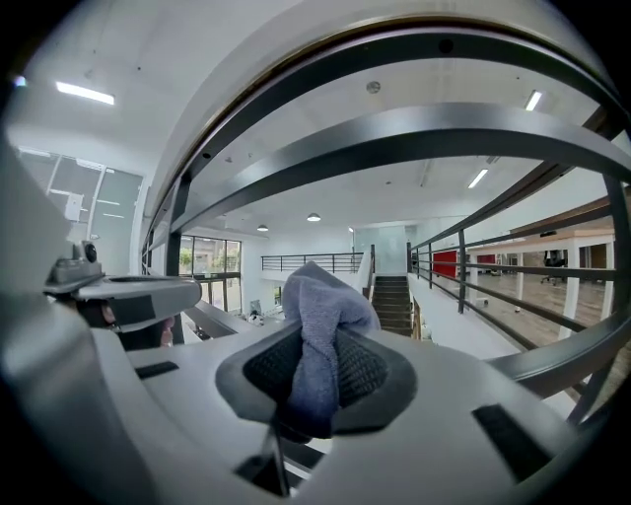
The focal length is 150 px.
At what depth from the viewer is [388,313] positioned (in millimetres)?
4189

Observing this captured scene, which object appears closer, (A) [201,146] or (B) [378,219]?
(A) [201,146]

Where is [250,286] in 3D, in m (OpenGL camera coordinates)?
(-3.840, -2.180, -8.386)

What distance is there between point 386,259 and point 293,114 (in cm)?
708.6

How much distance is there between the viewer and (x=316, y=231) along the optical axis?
300.27 inches

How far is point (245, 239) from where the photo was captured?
8.208 metres

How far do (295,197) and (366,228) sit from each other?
4.136 metres

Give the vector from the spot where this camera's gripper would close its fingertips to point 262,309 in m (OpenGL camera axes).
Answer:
(-3.368, -3.755, -8.846)

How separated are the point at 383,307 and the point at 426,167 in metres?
4.715

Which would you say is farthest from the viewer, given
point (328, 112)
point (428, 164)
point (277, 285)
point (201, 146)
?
point (277, 285)

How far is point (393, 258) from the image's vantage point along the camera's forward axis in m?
7.040

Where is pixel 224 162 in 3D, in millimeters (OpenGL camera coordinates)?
(-2719, 2628, -3688)

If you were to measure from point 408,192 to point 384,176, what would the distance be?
141.6 centimetres

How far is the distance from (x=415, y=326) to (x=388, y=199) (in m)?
4.850

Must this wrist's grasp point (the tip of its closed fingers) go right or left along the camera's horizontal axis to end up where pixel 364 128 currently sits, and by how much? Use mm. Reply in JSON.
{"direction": "right", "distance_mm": 65}

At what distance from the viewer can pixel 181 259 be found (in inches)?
214.28

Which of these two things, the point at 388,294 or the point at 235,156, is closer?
the point at 235,156

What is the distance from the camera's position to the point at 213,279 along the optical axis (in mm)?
6664

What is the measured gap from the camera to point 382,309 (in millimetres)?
4410

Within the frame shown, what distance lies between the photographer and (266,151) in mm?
3608

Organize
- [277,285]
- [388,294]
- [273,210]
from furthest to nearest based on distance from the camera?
[277,285] → [273,210] → [388,294]

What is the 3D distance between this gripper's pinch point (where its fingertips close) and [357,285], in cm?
376.3

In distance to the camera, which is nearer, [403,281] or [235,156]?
[235,156]

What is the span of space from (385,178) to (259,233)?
725.2 cm

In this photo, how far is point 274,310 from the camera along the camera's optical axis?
986.9cm

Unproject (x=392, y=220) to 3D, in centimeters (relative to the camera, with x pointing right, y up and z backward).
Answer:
(321.8, 122.9, -573.2)

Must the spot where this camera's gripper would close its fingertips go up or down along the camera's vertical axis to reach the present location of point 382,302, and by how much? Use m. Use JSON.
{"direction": "down", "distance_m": 1.704}
